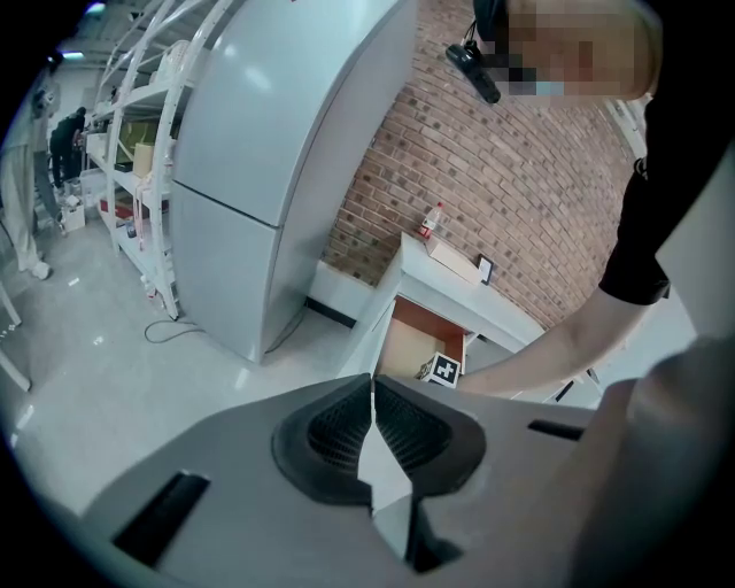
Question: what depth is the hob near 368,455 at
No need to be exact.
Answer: not visible

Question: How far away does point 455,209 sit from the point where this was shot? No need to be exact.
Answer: 0.82 metres

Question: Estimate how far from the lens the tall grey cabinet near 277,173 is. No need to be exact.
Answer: 0.32 metres

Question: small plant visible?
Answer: no

